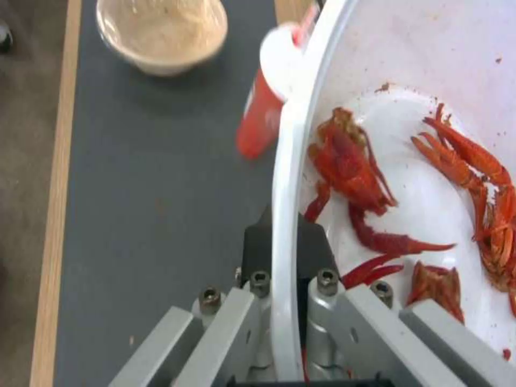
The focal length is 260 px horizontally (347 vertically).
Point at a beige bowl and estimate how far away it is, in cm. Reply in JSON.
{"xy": [164, 36], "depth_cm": 47.9}
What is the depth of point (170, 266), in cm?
40.5
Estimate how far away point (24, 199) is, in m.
0.984
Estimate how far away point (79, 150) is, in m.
0.391
